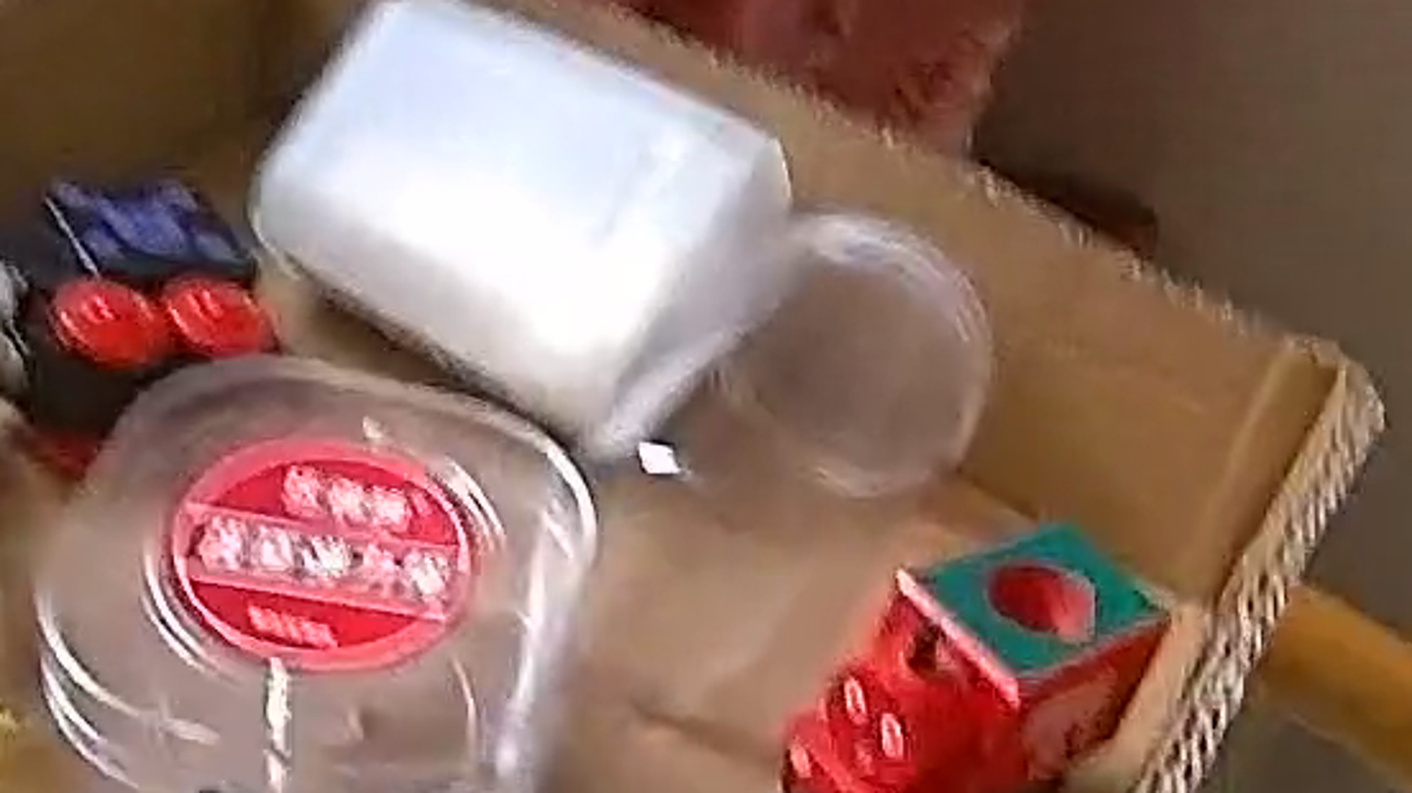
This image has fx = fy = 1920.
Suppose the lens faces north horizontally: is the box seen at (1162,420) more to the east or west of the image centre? east
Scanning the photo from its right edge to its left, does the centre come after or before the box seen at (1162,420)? after
